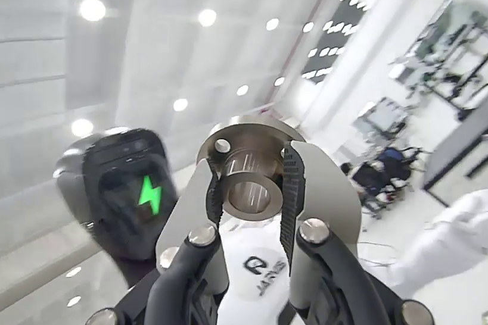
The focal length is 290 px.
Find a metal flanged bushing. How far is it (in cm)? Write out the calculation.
Location: (244, 149)
Endpoints: (199, 149), (281, 177)
Span in the image = sqrt((281 - 199)^2 + (177 - 149)^2) = 87 px
Actual span ≈ 4.0 cm
Distance from the camera = focal length * actual span / span in the image = 290 * 4.0 / 87 = 13.3 cm
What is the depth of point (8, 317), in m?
3.967
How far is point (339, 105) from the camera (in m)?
7.254
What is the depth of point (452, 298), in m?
1.921
